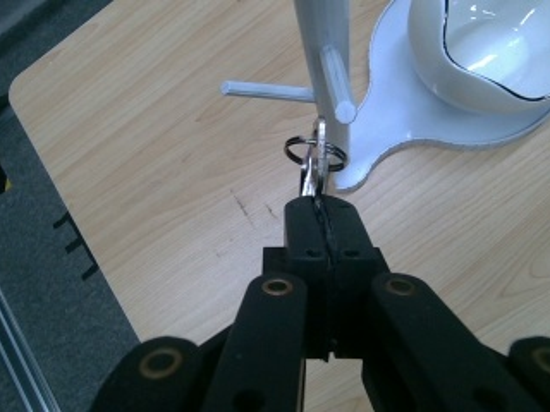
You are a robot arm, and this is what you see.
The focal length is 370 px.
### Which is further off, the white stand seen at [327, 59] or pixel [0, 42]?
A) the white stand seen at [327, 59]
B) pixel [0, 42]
B

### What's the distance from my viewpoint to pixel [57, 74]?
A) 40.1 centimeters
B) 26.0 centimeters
A

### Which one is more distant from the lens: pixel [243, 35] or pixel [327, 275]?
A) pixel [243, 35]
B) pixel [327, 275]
A

